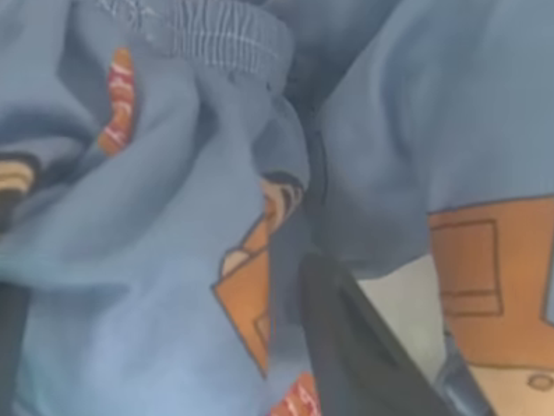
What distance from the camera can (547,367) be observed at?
0.346 feet

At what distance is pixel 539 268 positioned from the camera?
0.103m

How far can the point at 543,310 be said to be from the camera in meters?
0.104

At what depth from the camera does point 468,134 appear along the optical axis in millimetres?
109

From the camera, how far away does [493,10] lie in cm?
10.6

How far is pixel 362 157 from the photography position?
12.8 cm
